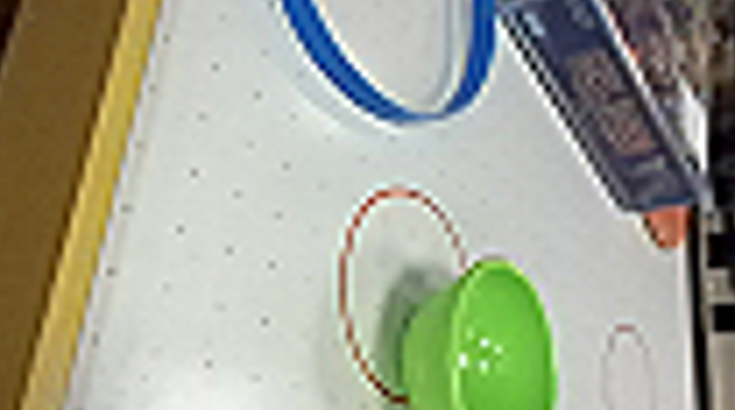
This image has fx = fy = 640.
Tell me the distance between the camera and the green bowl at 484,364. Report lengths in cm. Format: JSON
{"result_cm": 38.9}

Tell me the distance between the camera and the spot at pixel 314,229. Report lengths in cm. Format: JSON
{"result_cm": 32.0}

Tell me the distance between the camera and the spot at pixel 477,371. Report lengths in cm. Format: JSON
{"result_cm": 38.9}

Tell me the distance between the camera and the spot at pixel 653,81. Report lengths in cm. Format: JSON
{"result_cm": 55.3}

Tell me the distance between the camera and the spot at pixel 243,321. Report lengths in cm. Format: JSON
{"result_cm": 27.6}

